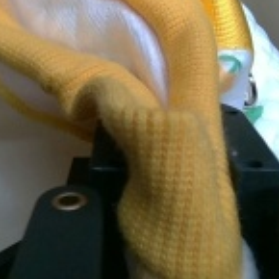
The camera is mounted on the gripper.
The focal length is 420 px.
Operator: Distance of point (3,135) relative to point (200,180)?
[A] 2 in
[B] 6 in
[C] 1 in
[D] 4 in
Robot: B
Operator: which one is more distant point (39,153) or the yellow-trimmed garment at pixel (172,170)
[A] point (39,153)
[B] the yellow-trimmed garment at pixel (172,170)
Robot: A
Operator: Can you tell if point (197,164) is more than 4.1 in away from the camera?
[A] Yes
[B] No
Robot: B
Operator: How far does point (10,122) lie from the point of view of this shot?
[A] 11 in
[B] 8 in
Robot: B
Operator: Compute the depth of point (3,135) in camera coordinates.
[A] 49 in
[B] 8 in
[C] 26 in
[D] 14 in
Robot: B
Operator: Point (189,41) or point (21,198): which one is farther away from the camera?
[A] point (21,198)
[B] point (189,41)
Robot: A
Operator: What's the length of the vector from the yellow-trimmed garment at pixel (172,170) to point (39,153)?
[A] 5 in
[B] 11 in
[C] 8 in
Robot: A
